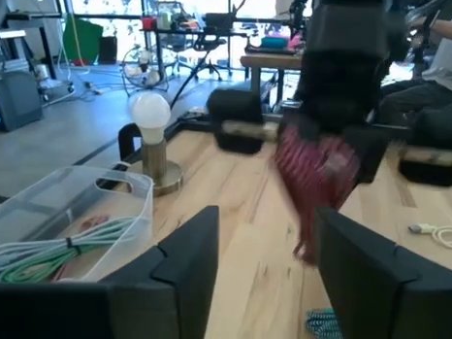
How do I reposition the tool tip sideways and up or down so it's aimed at the connector located at x=421, y=228? Answer in inches. Count right and up as positive.
(9.6, -6.9)
To grab the white bulb located at x=151, y=115, do I steer left or right?
left
How far is the white bulb located at x=151, y=115 beyond where the jaws currently end, along the gripper axis? Answer in inches.
14.7
